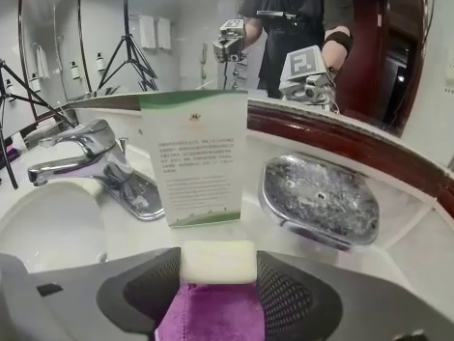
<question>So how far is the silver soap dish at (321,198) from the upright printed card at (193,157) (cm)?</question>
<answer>11.6 cm.</answer>
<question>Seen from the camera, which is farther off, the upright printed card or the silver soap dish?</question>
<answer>The upright printed card.</answer>
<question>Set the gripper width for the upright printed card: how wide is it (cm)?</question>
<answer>9.0 cm.</answer>
